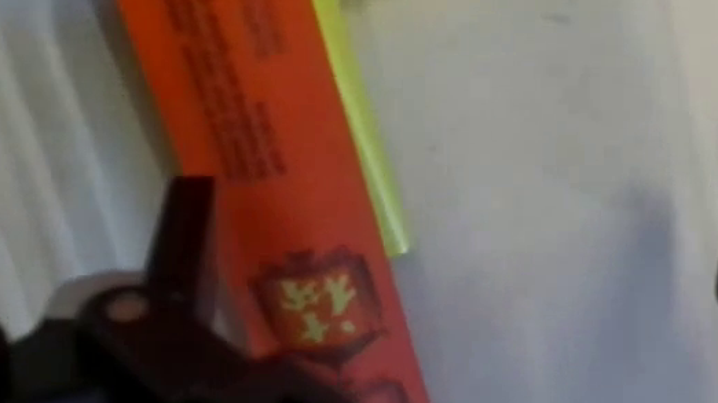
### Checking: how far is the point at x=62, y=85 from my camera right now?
16.2 centimeters from the camera.

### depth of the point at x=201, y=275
13.1 centimeters from the camera.

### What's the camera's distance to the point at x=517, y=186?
About 19.0 centimeters.

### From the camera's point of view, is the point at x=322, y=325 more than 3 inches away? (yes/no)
yes

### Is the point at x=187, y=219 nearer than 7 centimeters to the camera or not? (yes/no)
no

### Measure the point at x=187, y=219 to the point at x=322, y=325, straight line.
4.4 centimeters or so.

